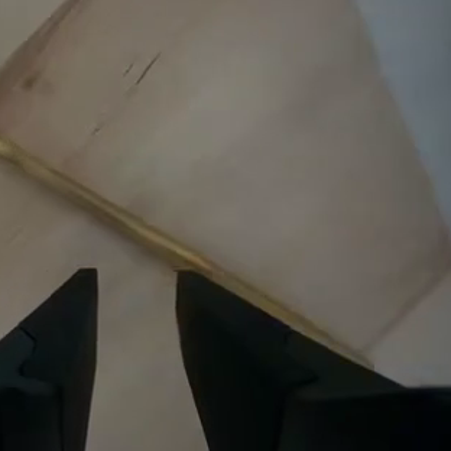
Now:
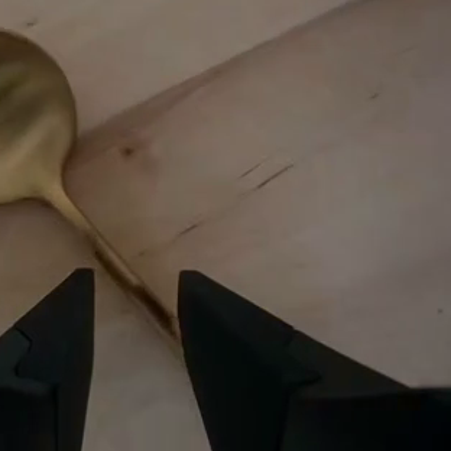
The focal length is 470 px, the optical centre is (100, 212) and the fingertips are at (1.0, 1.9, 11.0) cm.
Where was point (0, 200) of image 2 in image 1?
out of view
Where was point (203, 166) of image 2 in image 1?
[91, 76]
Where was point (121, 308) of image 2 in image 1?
[66, 210]
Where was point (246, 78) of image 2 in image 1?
out of view
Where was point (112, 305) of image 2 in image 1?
[57, 211]
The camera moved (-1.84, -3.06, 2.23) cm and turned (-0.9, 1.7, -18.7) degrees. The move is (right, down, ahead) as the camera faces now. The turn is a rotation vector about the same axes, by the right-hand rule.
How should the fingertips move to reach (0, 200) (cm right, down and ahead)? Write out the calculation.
Same point in image 1: out of view, so can't triangulate
Estimated depth ≈ 10.9 cm
Right of the camera = (x - centre x) * depth / focal length = (0 - 100) * 10.9 / 470 = -2.3 cm
Down from the camera = (y - centre y) * depth / focal length = (200 - 212) * 10.9 / 470 = -0.3 cm
Offset = (right, down, depth) - fingertips = (-2.3, -0.3, 10.9) - (1.0, 1.9, 11.0) = (-3.3, -2.2, -0.1) cm
Between the fingers? no
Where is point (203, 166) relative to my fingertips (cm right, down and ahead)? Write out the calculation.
Same point in image 1: (91, 76)
Lens distortion: small
Without the rotation = (91, 76) rotated by (0.9, -1.7, 18.7) degrees = (123, 70)
Disparity in y = 70 - 166 = -96 px
Pixels from centre = 70 - 212 = -142 px
Depth = (focal length * move down - pixels from centre * move ahead) / disparity = (470 * (-3.06) - (-142) * 2.23) / (-96) = (-1438.2 - (-316.66)) / (-96) = -1121.54 / (-96) = 11.7 cm
Right of the camera = (x - centre x) * depth / focal length = (203 - 100) * 11.7 / 470 = 2.6 cm
Down from the camera = (y - centre y) * depth / focal length = (166 - 212) * 11.7 / 470 = -1.1 cm
Offset = (right, down, depth) - fingertips = (2.6, -1.1, 11.7) - (1.0, 1.9, 11.0) = (1.6, -3.0, 0.7) cm
Between the fingers? no
